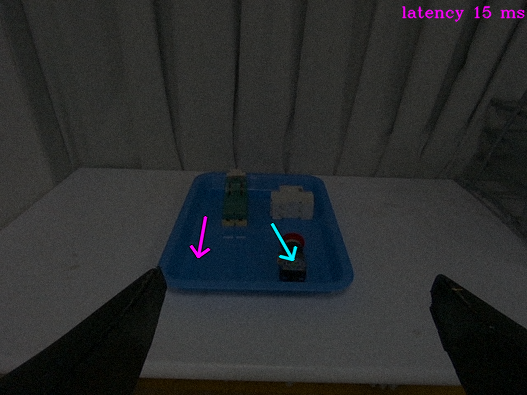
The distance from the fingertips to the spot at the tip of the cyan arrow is 14.0 inches.
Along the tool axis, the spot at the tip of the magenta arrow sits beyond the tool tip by 12.4 inches.
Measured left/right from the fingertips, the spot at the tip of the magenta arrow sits 4.2 inches to the left.
